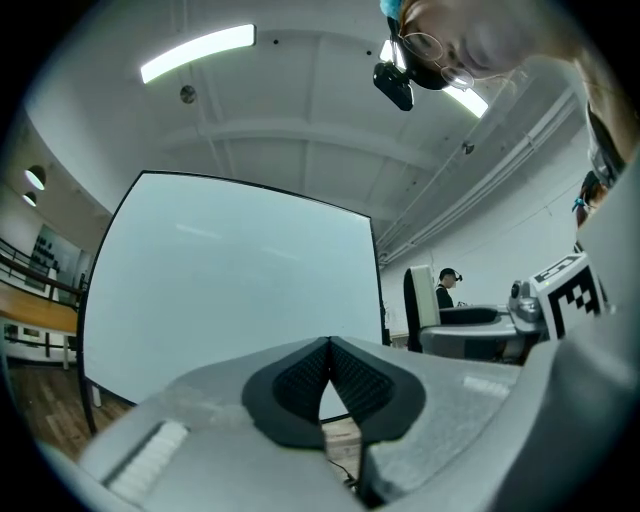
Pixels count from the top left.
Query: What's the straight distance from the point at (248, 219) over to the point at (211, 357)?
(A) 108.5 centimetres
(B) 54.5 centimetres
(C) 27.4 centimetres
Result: B
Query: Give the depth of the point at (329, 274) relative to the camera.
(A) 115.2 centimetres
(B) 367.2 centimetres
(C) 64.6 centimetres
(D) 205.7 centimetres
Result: C
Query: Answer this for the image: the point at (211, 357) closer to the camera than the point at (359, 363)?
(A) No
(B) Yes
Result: A
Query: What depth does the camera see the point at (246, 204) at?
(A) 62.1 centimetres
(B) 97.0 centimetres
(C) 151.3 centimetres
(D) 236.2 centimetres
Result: A
